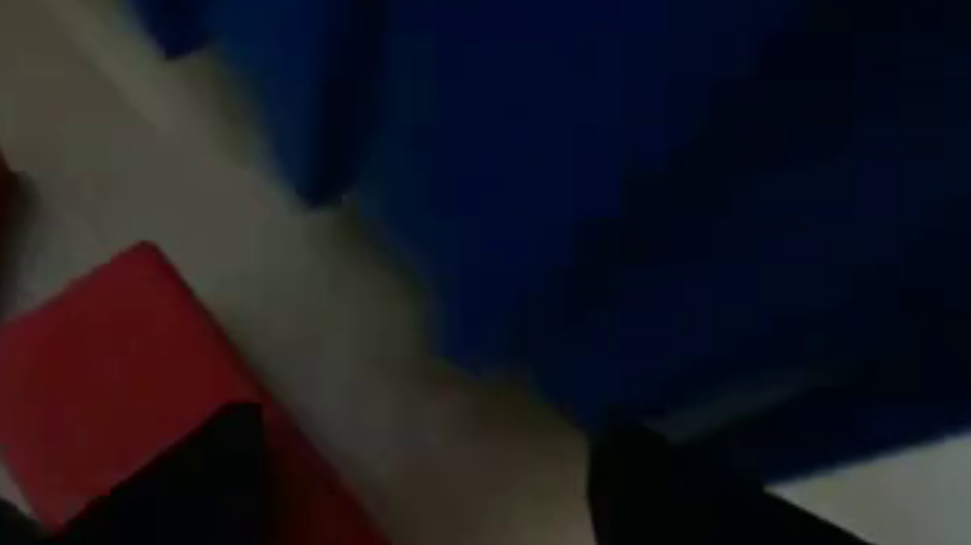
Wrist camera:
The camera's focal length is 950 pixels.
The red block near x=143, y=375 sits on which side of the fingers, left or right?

left

